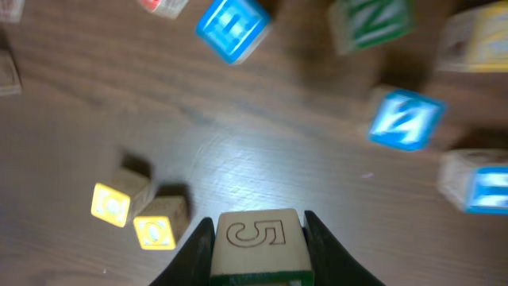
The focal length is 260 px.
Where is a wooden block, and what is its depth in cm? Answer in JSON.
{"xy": [122, 197], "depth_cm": 19.3}
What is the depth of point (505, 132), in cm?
16.4
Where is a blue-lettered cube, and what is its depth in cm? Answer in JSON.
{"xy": [473, 173], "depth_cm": 14.7}
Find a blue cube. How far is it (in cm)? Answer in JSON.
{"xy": [409, 112], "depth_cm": 14.1}
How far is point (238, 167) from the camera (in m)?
0.202
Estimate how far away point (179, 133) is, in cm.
20.1
